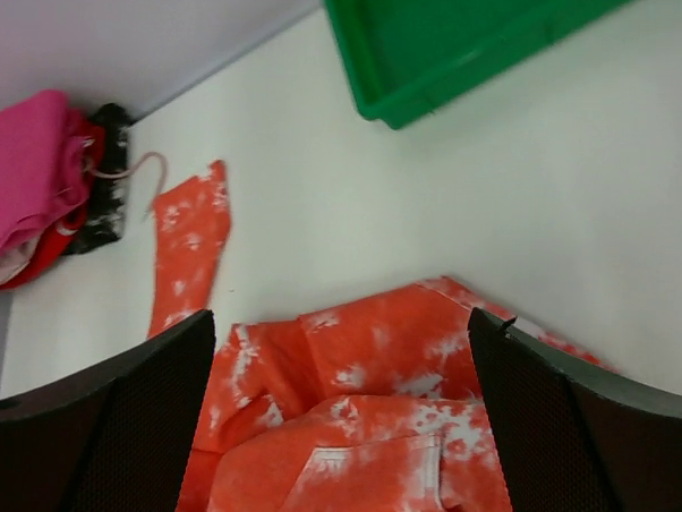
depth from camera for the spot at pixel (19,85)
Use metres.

Roughly 0.70 m from the viewpoint.

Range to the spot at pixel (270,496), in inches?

Maybe 14 in.

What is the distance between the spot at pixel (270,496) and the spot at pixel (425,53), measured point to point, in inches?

approx 18 in

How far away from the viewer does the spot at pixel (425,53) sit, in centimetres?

Roughly 49 cm.

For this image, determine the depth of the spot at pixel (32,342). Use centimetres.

Roughly 75 cm.

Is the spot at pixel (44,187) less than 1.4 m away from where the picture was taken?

yes

